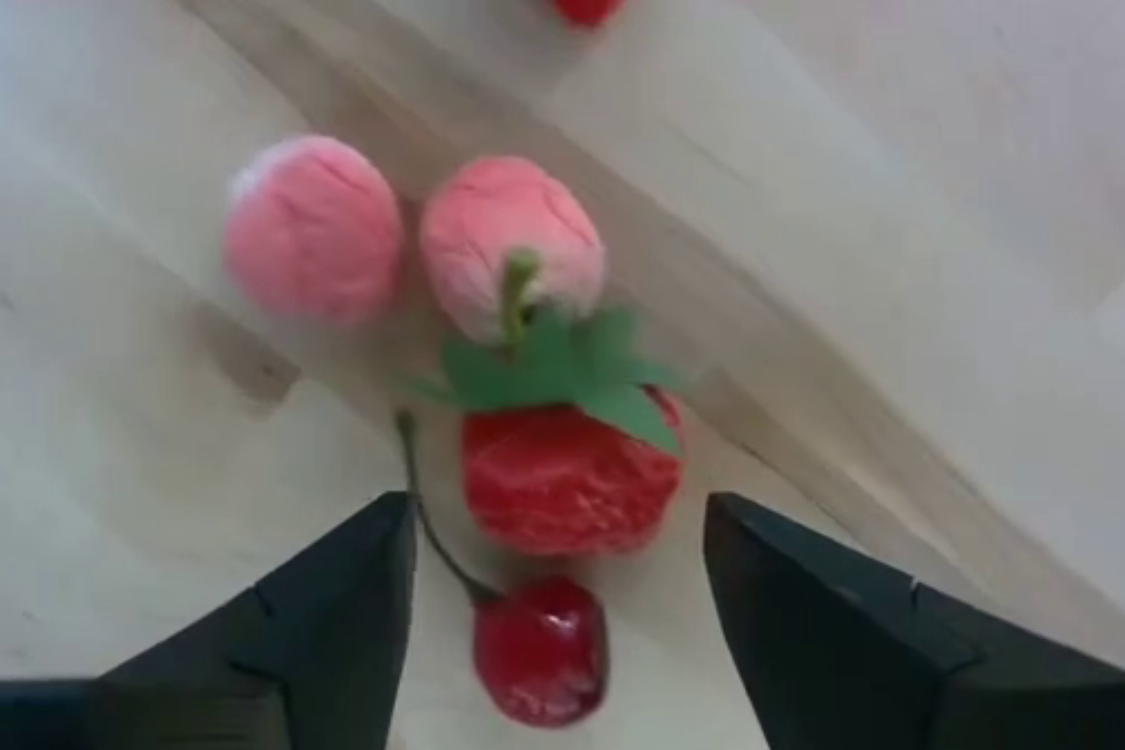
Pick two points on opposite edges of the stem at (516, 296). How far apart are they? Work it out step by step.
Actual size ≈ 1.3 cm
Endpoints: (509, 347), (524, 249)
Apparent size = √((524 - 509)² + (347 - 249)²) = 99 px
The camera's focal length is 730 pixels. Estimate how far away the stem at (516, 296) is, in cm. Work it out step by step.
Distance = focal length · actual size / apparent size = 730 · 1.3 / 99 = 9.6 cm
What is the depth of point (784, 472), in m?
0.122
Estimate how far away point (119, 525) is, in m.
0.126
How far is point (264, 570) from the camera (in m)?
0.127
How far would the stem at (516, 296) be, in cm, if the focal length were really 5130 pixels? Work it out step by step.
Distance = focal length · actual size / apparent size = 5130 · 1.3 / 99 = 67.4 cm
